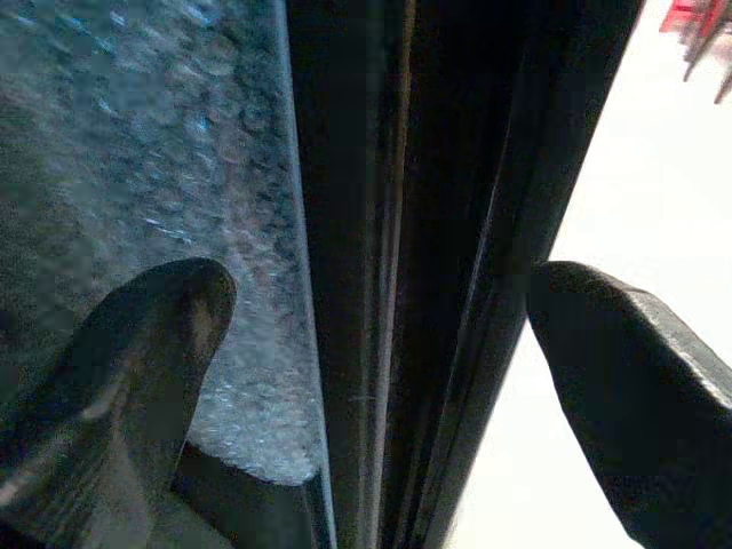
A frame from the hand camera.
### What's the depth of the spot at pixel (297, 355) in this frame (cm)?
about 14.4 cm

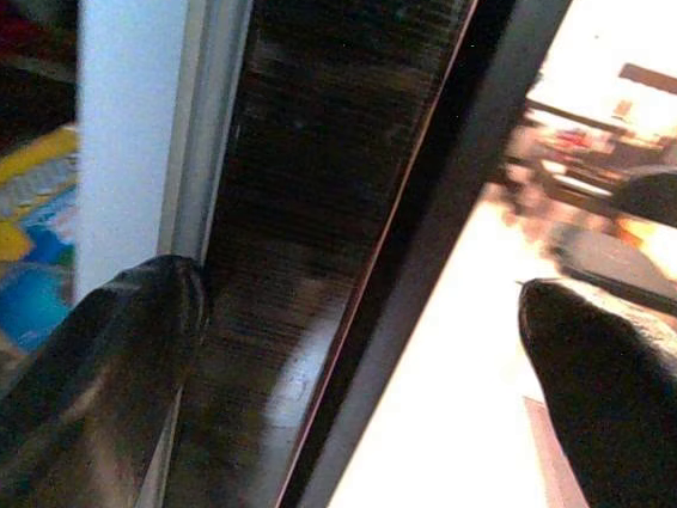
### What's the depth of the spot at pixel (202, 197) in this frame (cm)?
about 8.8 cm

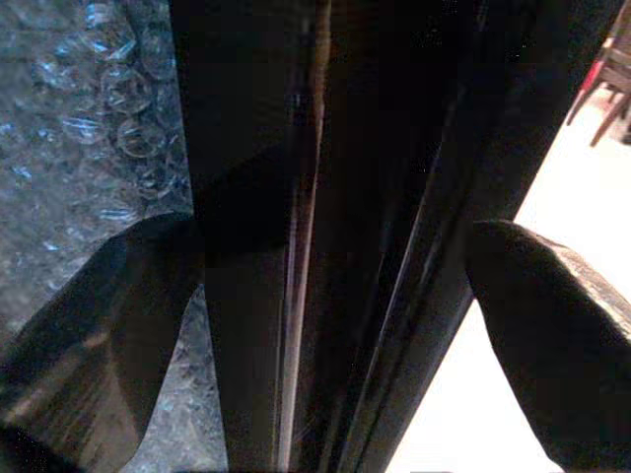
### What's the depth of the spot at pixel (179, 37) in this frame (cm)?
about 6.8 cm

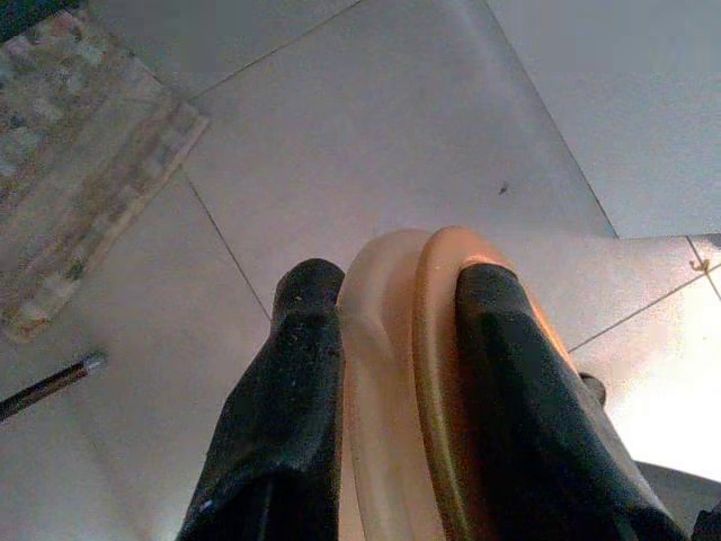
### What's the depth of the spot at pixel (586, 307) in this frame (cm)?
about 65.2 cm

